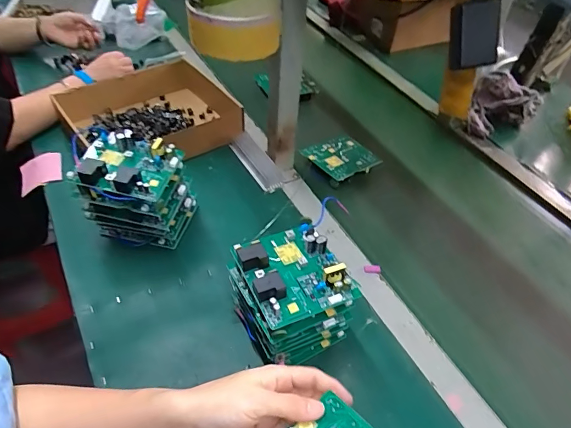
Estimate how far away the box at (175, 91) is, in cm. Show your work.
Edge pixels: (80, 145), (235, 100)
Actual size ≈ 33.0 cm
Size in pixels = √((235 − 80)² + (145 − 100)²) = 161 px
Focal length ≈ 400 px
Distance from the camera = focal length × actual size / size in pixels = 400 × 33.0 / 161 = 82.0 cm
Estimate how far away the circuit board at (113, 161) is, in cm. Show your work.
Edge pixels: (78, 160), (182, 176)
Actual size ≈ 14.9 cm
Size in pixels = √((182 − 78)² + (176 − 160)²) = 105 px
Distance from the camera = focal length × actual size / size in pixels = 400 × 14.9 / 105 = 56.8 cm
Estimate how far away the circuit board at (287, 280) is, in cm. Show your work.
Edge pixels: (267, 235), (329, 330)
Actual size ≈ 13.5 cm
Size in pixels = √((329 − 267)² + (330 − 235)²) = 113 px
Distance from the camera = focal length × actual size / size in pixels = 400 × 13.5 / 113 = 47.8 cm
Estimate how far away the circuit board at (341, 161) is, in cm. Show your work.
Edge pixels: (300, 151), (382, 161)
Actual size ≈ 16.7 cm
Size in pixels = √((382 − 300)² + (161 − 151)²) = 83 px
Distance from the camera = focal length × actual size / size in pixels = 400 × 16.7 / 83 = 80.5 cm
